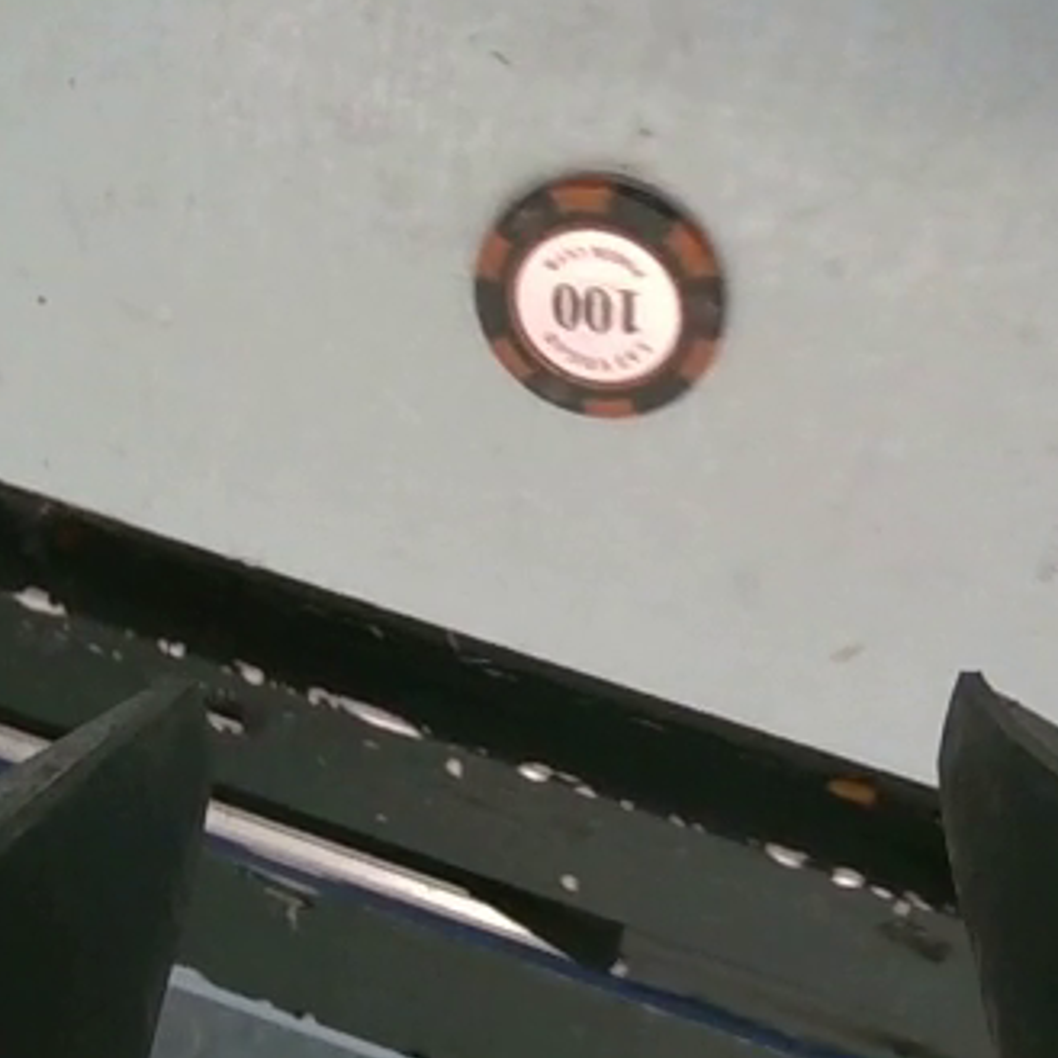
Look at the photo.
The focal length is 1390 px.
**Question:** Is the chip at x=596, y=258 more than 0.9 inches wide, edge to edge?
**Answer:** Yes.

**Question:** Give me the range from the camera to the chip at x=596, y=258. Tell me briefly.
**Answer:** Seen from the camera, the chip at x=596, y=258 lies at a depth of 0.211 metres.

